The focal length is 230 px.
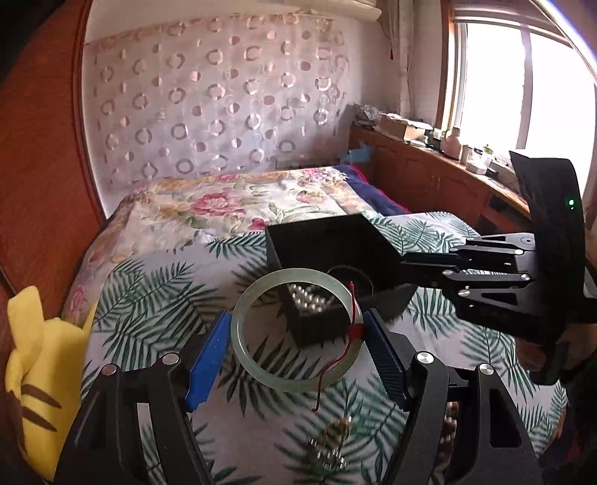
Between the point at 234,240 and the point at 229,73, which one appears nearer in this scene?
the point at 234,240

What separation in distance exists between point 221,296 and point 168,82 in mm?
1956

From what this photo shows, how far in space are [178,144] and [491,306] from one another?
209.1 centimetres

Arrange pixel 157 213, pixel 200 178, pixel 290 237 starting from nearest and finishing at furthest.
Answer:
pixel 290 237, pixel 157 213, pixel 200 178

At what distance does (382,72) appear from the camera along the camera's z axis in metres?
1.681

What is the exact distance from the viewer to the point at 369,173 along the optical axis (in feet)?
5.981

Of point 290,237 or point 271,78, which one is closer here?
point 290,237

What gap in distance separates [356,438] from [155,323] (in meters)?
0.229

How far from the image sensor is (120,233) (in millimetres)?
730

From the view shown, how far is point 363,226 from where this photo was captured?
0.284m

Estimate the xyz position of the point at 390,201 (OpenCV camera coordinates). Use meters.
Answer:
(0.488, -0.280, 1.128)

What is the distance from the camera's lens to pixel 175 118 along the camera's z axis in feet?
4.721

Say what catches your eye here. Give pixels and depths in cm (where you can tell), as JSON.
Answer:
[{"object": "leaf-print bedspread", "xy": [149, 299], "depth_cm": 23.5}, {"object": "yellow plush toy", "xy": [34, 377]}, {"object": "red cord", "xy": [356, 332]}, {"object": "pale green bangle", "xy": [297, 328]}]

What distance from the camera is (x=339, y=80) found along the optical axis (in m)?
1.653

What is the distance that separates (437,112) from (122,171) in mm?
2783

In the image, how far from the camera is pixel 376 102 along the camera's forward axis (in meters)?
1.884

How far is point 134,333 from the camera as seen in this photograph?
0.640 ft

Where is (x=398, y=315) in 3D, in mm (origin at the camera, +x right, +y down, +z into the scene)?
(113, 68, 233)
